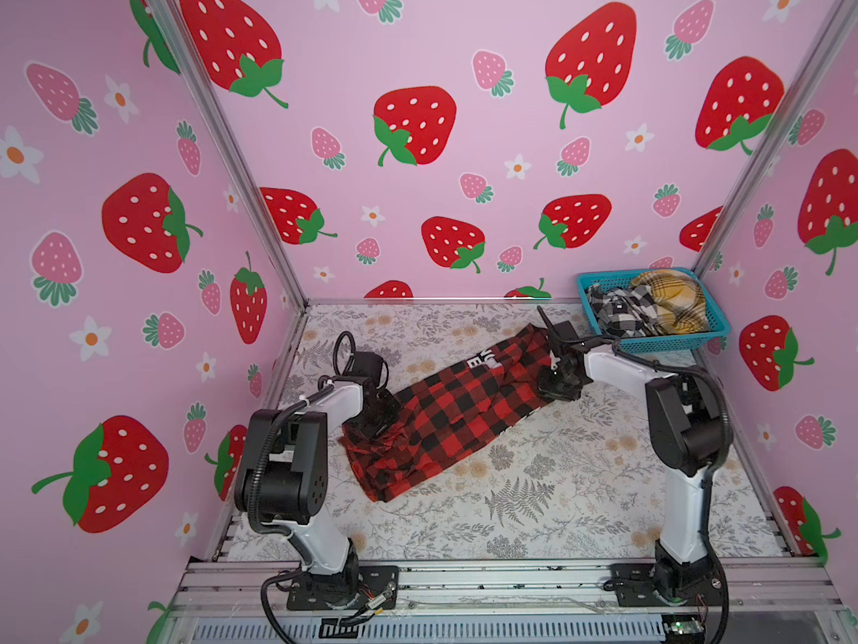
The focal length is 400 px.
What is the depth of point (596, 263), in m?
1.18
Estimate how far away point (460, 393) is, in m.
0.99
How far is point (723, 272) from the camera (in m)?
1.09
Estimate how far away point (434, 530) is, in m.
0.82
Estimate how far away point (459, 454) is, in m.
0.91
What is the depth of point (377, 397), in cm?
77.5
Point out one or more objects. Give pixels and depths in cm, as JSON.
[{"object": "yellow plaid shirt", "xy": [679, 302], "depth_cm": 109.0}, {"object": "black white plaid shirt", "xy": [631, 312], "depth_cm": 107.9}]
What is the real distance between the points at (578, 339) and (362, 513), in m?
0.58
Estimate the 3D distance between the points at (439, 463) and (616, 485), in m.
0.40
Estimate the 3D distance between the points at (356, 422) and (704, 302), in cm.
96.4
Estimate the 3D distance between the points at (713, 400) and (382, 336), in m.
0.84
